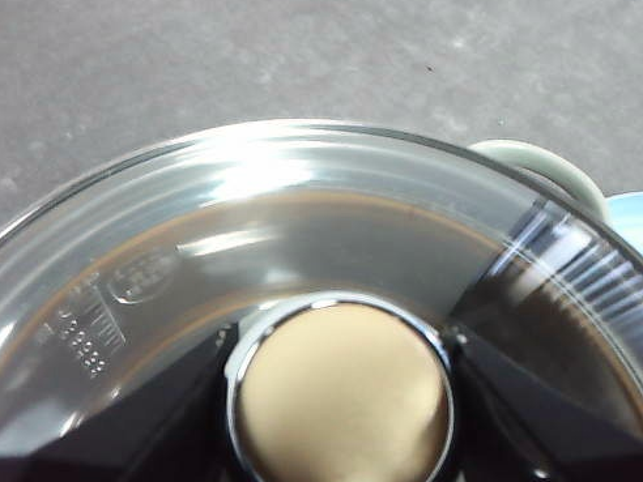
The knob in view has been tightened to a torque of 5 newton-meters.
Question: Given the spot at pixel x=118, y=111 and the spot at pixel x=333, y=129, return the one closer to the camera.
Answer: spot at pixel x=333, y=129

Question: I want the one farther from the camera, the spot at pixel x=292, y=444 or the lid seen at x=241, y=235.
Answer: lid seen at x=241, y=235

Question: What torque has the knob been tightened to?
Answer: The knob has been tightened to 5 newton-meters.

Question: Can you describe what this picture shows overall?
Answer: A clear, shiny lid with a round beige knob fills much of the view, with dark blurry shapes on either side of the knob. Behind it is a grey surface, and a pale green-grey handle and part of something light blue show at the right.

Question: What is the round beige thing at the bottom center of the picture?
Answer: It is the knob of a lid.

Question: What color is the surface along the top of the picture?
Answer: The surface is grey.

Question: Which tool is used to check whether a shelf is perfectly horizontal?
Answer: A spirit level

Question: Looking at this photo, what's the depth of the spot at pixel x=424, y=41? [inches] Just the number.
Answer: 18.0

